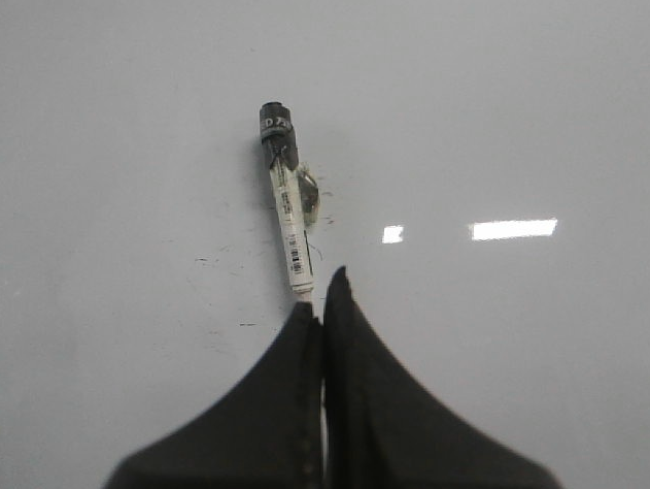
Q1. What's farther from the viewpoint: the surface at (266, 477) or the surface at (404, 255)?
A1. the surface at (404, 255)

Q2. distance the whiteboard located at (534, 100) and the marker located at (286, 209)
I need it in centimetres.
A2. approximately 17.8 cm

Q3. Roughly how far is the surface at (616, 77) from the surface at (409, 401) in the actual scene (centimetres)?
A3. approximately 33.2 cm

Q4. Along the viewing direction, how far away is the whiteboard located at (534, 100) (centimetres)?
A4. approximately 32.8 cm

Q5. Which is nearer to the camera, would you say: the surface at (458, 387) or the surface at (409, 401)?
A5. the surface at (409, 401)

